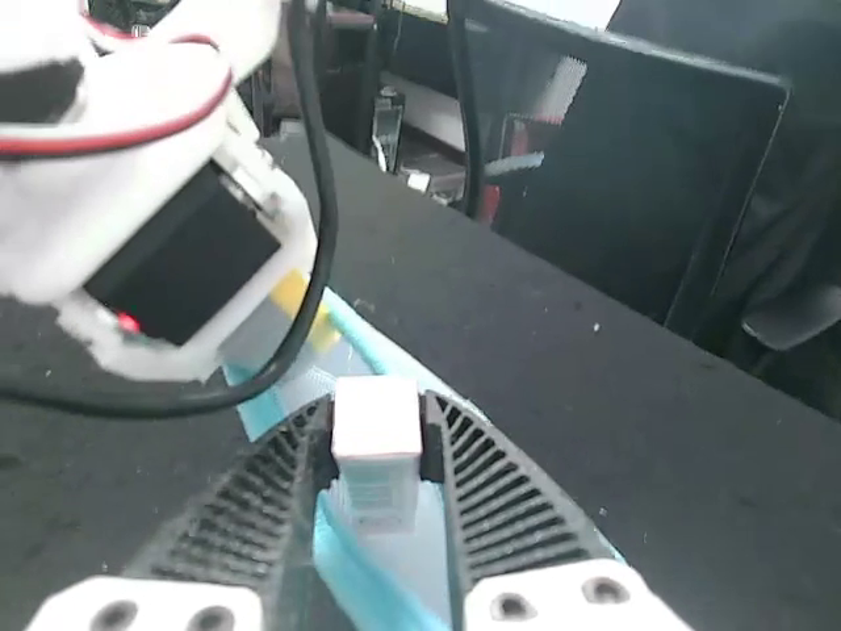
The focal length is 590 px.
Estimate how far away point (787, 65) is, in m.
0.589
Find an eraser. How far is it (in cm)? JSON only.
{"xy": [377, 460], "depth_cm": 11.9}
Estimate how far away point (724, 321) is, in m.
0.730
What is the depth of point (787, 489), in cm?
34.5
